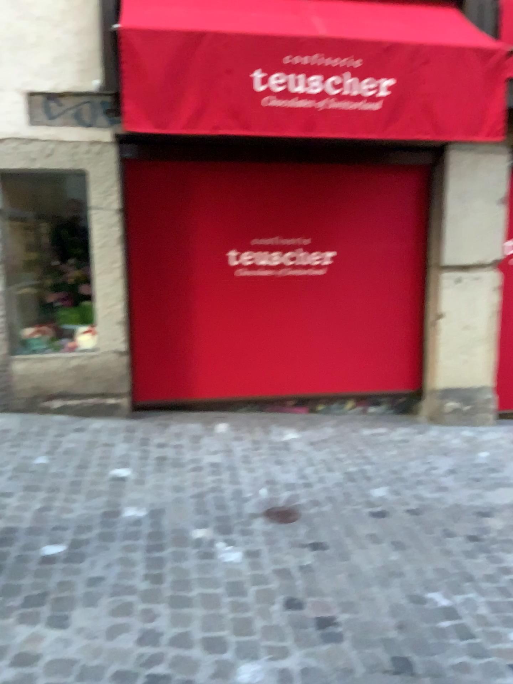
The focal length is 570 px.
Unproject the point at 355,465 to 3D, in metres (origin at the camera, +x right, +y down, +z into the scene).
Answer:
(0.65, 0.84, 3.71)

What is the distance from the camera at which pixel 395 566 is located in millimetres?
2545

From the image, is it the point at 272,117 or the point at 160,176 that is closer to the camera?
the point at 272,117

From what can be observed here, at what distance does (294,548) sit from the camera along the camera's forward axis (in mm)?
2641

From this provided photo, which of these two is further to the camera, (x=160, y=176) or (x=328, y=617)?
(x=160, y=176)

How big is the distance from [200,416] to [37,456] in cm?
133

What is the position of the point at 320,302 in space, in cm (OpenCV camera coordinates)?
(52, -26, 457)

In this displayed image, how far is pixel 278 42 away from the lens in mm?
3377

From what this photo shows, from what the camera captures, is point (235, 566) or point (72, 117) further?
point (72, 117)

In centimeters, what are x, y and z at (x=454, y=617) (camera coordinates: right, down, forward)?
(77, 109, 221)

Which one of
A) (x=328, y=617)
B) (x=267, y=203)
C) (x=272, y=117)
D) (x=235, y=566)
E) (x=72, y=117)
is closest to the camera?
(x=328, y=617)

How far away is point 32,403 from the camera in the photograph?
4.05m

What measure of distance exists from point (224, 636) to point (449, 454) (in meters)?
2.49

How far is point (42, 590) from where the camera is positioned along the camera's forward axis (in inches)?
85.7

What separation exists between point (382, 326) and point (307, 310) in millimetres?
648

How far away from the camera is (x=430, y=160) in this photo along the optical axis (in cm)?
448

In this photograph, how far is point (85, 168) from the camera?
3.90m

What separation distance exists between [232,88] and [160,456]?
224 centimetres

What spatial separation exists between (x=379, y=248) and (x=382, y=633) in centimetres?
312

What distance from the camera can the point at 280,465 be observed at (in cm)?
362

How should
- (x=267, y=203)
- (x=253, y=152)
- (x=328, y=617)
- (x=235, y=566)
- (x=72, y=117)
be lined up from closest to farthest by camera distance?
(x=328, y=617) < (x=235, y=566) < (x=72, y=117) < (x=253, y=152) < (x=267, y=203)

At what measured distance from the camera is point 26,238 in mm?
4488

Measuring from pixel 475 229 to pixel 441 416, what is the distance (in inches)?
59.6
